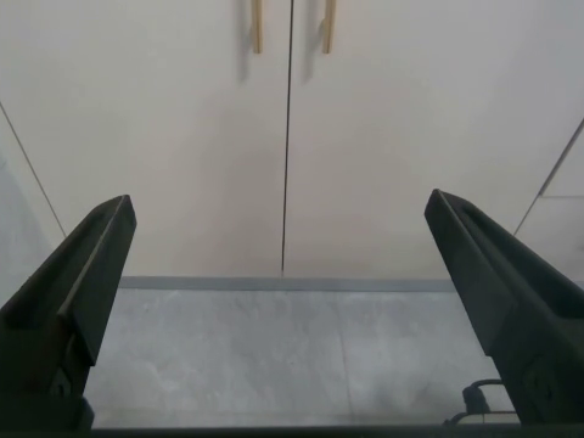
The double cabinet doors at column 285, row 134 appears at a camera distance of 21.9 in.
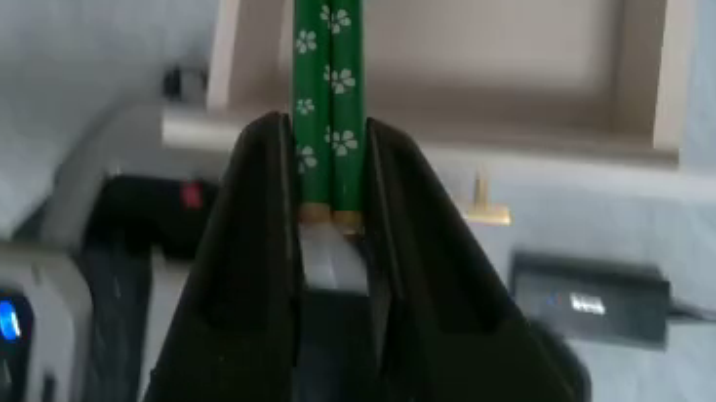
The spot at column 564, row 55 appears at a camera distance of 24.1 in.
